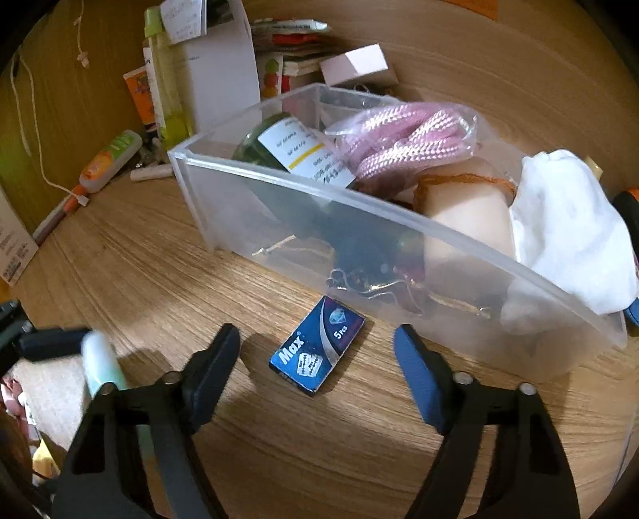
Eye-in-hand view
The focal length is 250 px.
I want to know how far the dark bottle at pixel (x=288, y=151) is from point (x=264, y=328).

0.089 m

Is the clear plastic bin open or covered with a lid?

Open, without a lid

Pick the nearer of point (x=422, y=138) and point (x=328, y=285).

point (x=422, y=138)

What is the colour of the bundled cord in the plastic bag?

Pink

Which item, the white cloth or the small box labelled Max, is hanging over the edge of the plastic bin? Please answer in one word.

Cloth

